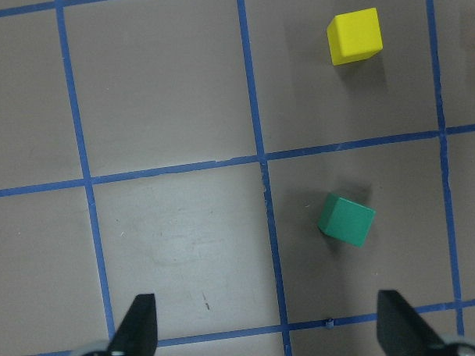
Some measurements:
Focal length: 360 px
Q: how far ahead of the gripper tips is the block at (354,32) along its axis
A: 29.1 cm
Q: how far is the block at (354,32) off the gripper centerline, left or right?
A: right by 12.5 cm
